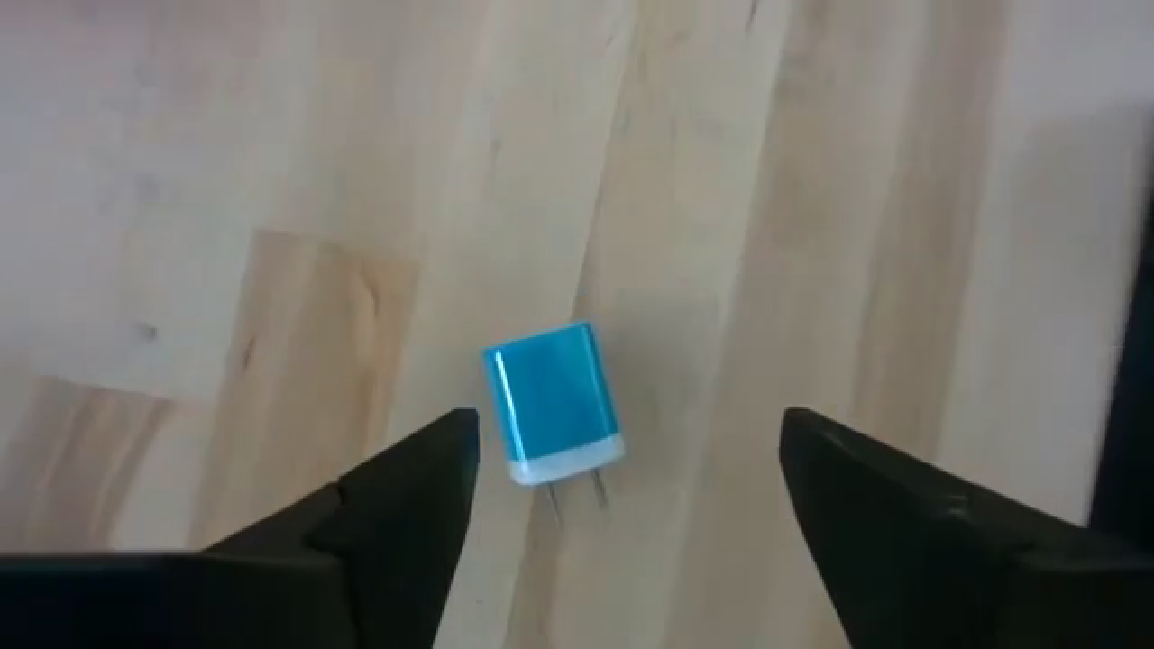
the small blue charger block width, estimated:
26 mm
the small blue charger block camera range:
135 mm
